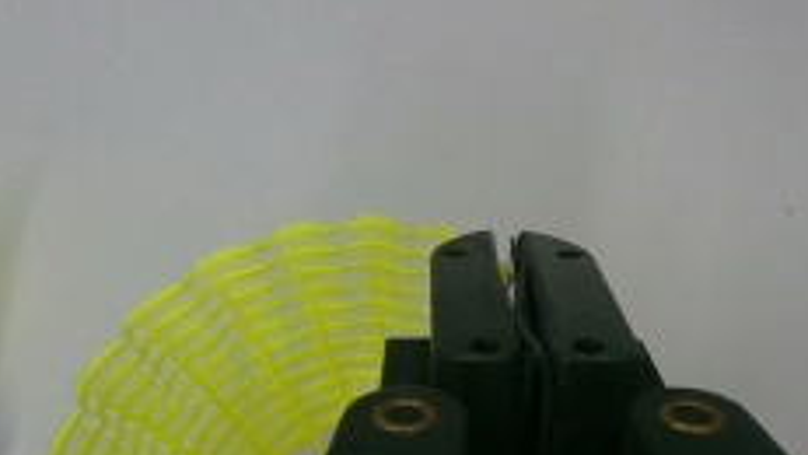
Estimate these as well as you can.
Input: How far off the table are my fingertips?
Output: 5.1 cm
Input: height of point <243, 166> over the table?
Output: 0.0 cm
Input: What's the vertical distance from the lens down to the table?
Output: 15.9 cm
